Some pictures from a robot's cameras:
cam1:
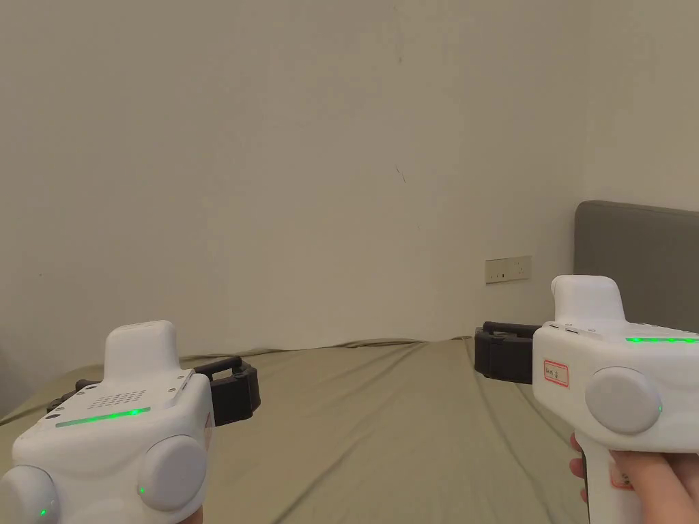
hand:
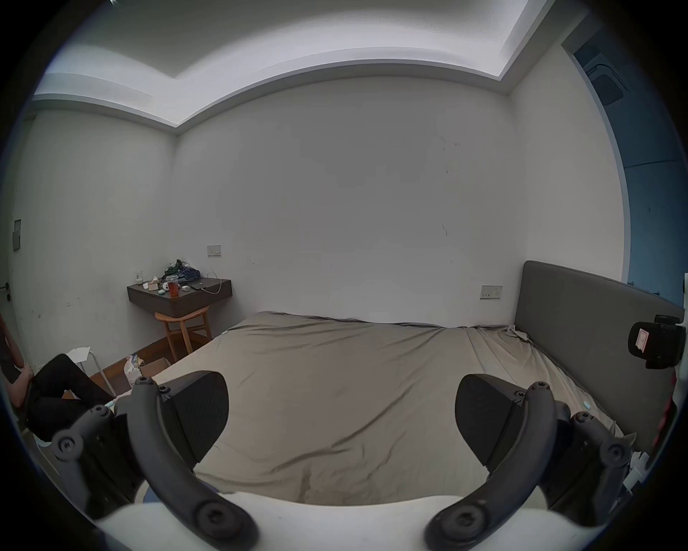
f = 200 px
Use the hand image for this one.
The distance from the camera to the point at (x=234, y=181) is 1.4m.
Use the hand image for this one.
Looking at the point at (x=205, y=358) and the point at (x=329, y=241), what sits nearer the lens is the point at (x=205, y=358).
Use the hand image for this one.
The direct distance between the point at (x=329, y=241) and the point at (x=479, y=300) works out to 1.1m.
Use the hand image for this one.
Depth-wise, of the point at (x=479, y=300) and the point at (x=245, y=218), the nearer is the point at (x=479, y=300).
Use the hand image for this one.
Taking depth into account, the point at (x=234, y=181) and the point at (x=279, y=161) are 0.4m apart.
